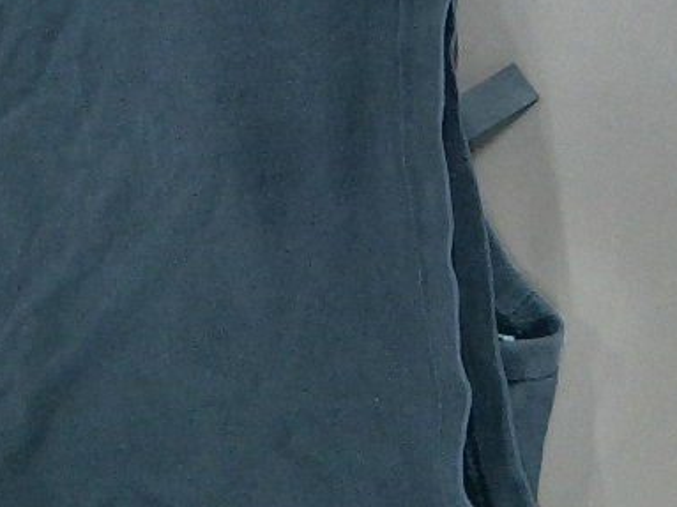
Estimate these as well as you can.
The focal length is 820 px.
Depth to point 554,216, please. Measure in millimeters. Tell me briefly.
=> Maybe 290 mm.
How much distance separates the camera from point 538,366? Measure in millimeters. Tell me briefly.
=> Maybe 283 mm.
Which of point 601,209 and point 221,110 is at the front, depth-wise? Tell me briefly.
=> Closer: point 601,209
Point 182,69 vs point 543,154: is the first one nearer the camera?
=> No.
Please tell me the depth of point 289,128 as seen from the camera. Measure in millimeters. Tell me briefly.
=> About 323 mm.
For the log: distance between point 221,110 and point 538,366? Measure in millimeters. Tell me briefly.
=> About 161 mm apart.
